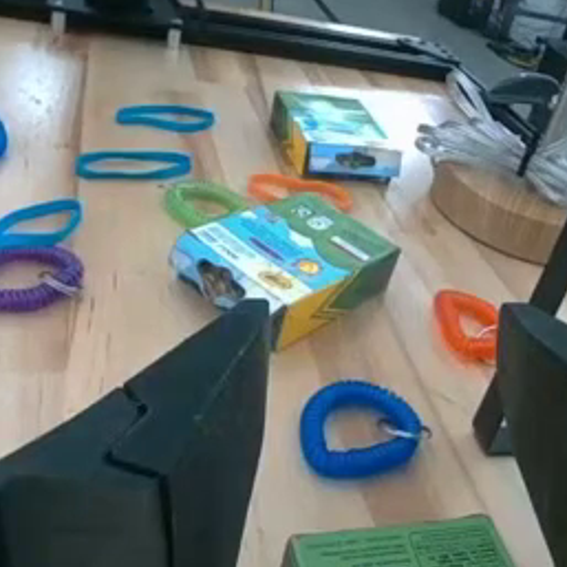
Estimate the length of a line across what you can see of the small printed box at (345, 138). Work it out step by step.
True size ≈ 9.4 cm
Endpoints: (271, 130), (389, 144)
Size in pixels = √((389 − 271)² + (144 − 130)²) = 119 px
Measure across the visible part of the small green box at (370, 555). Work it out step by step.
True size ≈ 7.3 cm
Endpoints: (285, 555), (506, 555)
Size in pixels = 506 − 285 = 221 px
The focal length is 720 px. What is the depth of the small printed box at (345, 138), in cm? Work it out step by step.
Depth = focal length × true size ÷ size in pixels = 720 × 9.4 ÷ 119 = 56.9 cm
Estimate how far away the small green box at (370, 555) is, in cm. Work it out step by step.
Depth = focal length × true size ÷ size in pixels = 720 × 7.3 ÷ 221 = 23.8 cm
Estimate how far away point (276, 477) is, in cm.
27.5
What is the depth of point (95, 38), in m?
0.663
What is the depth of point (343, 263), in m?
0.371
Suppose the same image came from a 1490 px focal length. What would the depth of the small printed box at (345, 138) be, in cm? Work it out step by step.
Depth = focal length × true size ÷ size in pixels = 1490 × 9.4 ÷ 119 = 117.7 cm
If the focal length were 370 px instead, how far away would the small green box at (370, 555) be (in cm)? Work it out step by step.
Depth = focal length × true size ÷ size in pixels = 370 × 7.3 ÷ 221 = 12.2 cm
